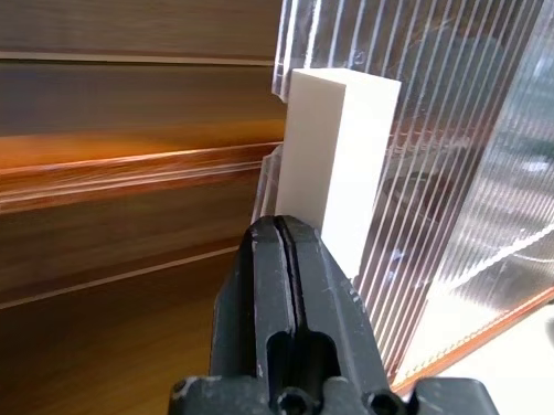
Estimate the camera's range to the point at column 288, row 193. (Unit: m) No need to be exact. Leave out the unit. 0.11
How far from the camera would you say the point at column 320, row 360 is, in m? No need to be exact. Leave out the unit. 0.07
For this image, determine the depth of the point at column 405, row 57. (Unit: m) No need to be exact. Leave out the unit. 0.16
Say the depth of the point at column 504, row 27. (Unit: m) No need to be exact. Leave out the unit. 0.20
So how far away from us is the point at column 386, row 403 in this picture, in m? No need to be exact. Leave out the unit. 0.06
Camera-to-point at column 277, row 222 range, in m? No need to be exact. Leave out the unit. 0.10
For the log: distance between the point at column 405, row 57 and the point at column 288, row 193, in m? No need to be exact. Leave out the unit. 0.08
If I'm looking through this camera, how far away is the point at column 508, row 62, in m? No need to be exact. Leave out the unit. 0.21
